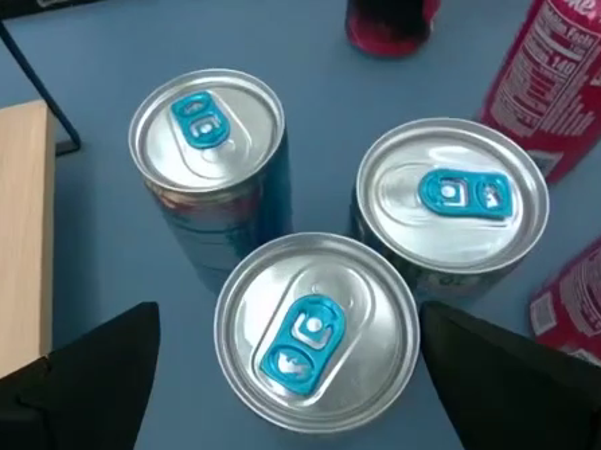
<question>Which side of the silver-and-blue beverage can at (207, 132) is the red can at (592, 51) on, left or right?
(1) right
(2) left</question>
<answer>1</answer>
<question>Which direction, left or right, in the camera's frame, would you tell someone to slide the gripper so it sits level with the red can at (592, 51) side to side?
(1) right
(2) left</question>
<answer>1</answer>
<question>If you crop this photo a little at a time from the top edge, which of the red can at (592, 51) or the silver-and-blue beverage can at (207, 132) gets cut off first?
(1) the red can
(2) the silver-and-blue beverage can</question>
<answer>1</answer>
